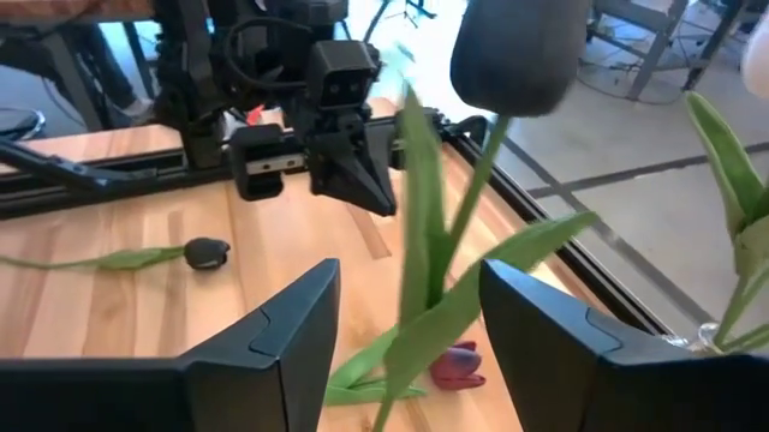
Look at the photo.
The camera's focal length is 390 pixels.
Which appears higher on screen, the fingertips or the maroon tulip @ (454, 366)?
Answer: the fingertips
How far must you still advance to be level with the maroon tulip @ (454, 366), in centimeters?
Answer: 15.6 cm
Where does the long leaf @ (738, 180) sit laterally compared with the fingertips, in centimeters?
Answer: 15.8 cm to the right
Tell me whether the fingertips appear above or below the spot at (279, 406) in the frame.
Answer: above
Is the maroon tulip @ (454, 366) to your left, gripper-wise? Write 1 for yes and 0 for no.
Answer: 0
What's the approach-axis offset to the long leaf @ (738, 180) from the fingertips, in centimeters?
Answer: 8.0 cm
